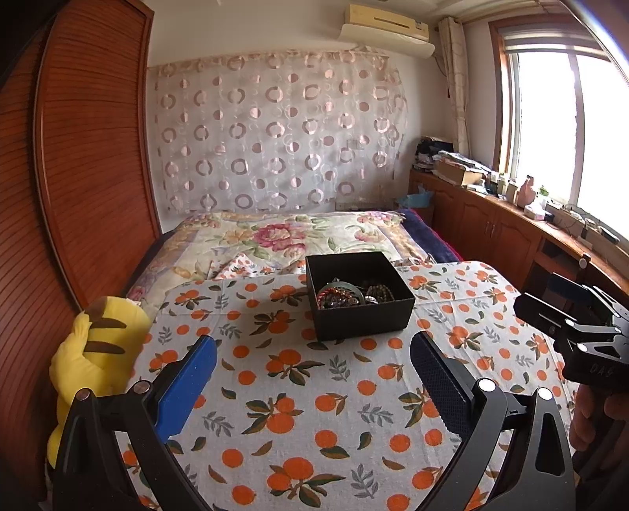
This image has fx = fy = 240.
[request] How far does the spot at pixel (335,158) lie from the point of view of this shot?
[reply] Around 1.997 meters.
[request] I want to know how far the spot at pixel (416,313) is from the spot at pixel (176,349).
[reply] I'd say 0.350 meters.
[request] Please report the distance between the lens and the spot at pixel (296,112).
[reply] Roughly 1.726 meters.
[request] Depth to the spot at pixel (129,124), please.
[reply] The spot at pixel (129,124) sits about 0.722 meters away.
